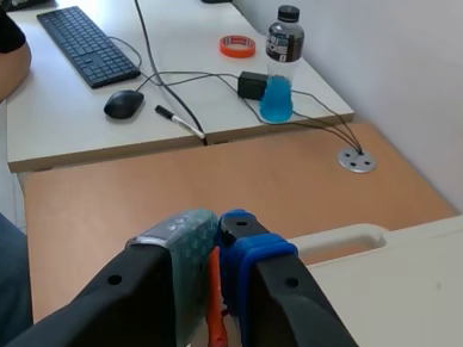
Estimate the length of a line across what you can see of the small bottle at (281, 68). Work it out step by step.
True size ≈ 22.4 cm
Edges: (273, 122), (291, 7)
Size in the image = sqrt((291 - 273)^2 + (122 - 7)^2) = 116 px
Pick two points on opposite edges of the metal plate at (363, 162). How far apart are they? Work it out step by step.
True size ≈ 7.0 cm
Edges: (339, 155), (374, 167)
Size in the image = sqrt((374 - 339)^2 + (167 - 155)^2) = 37 px
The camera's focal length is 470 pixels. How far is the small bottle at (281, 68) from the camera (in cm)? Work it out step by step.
Depth = focal length * true size / size in the image = 470 * 22.4 / 116 = 90.8 cm
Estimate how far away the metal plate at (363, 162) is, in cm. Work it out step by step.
Depth = focal length * true size / size in the image = 470 * 7.0 / 37 = 88.9 cm
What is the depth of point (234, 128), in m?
0.920
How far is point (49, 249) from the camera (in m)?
0.694
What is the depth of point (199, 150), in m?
0.882
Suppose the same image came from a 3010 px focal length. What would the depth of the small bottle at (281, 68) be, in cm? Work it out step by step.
Depth = focal length * true size / size in the image = 3010 * 22.4 / 116 = 581.2 cm
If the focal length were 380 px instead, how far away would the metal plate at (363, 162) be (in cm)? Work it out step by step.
Depth = focal length * true size / size in the image = 380 * 7.0 / 37 = 71.9 cm
